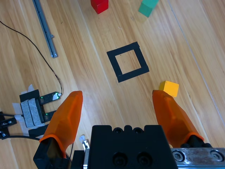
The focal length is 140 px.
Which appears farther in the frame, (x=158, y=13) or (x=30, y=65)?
(x=158, y=13)

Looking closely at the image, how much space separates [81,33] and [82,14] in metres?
0.06

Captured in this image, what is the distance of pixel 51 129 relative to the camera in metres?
0.09

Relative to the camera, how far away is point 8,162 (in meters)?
0.37

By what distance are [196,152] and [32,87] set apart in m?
0.43

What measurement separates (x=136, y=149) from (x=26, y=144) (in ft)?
1.39

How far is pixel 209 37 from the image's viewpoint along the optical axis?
0.45m

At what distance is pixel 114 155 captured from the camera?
0.219ft

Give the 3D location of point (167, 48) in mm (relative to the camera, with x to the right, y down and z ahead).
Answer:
(174, -124, 436)

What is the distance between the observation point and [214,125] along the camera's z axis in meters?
0.42

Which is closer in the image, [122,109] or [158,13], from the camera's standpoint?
[122,109]

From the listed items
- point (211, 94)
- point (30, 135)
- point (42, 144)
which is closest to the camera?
point (42, 144)

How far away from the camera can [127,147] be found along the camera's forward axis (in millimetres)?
70

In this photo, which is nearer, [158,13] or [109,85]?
[109,85]

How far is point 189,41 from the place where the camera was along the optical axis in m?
0.44

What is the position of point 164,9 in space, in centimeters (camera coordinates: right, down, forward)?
(17.3, -25.9, 45.1)

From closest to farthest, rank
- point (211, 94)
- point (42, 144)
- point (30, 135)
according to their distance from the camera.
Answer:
1. point (42, 144)
2. point (30, 135)
3. point (211, 94)

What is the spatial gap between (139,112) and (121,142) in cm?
34.9

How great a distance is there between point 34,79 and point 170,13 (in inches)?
18.71

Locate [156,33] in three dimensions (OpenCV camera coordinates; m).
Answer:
(0.142, -0.175, 0.440)

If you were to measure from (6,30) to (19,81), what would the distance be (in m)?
0.17

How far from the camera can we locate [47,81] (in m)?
0.40

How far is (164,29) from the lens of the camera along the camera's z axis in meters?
0.44
